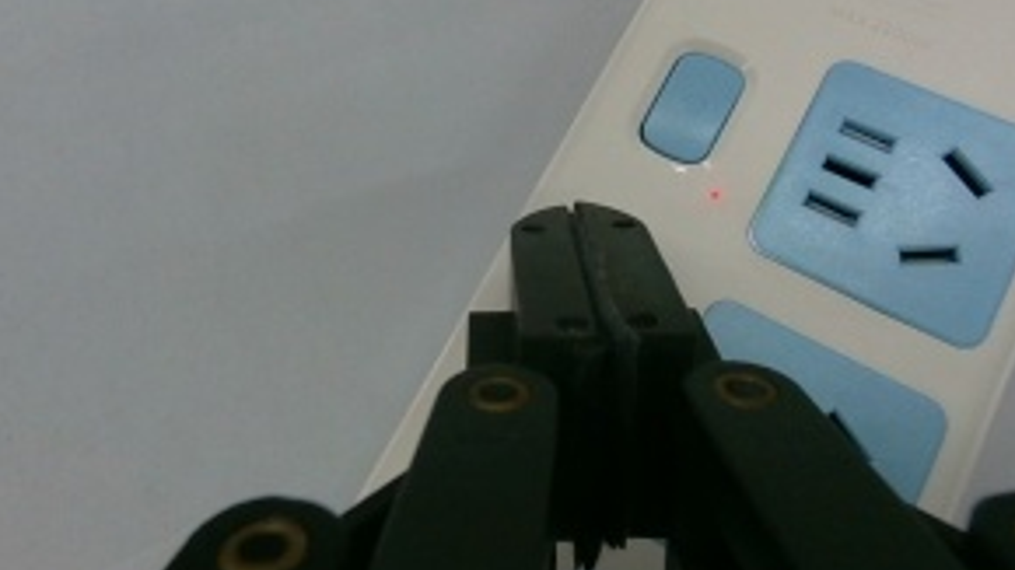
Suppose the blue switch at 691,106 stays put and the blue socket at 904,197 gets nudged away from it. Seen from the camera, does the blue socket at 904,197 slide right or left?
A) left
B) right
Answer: B) right
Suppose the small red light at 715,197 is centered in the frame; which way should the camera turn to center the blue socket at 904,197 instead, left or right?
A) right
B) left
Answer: A) right
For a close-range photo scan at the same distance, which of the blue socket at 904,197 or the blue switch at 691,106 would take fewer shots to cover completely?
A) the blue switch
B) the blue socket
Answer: A) the blue switch
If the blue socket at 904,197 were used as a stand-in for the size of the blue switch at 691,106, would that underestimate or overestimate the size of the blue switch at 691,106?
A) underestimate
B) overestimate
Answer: B) overestimate
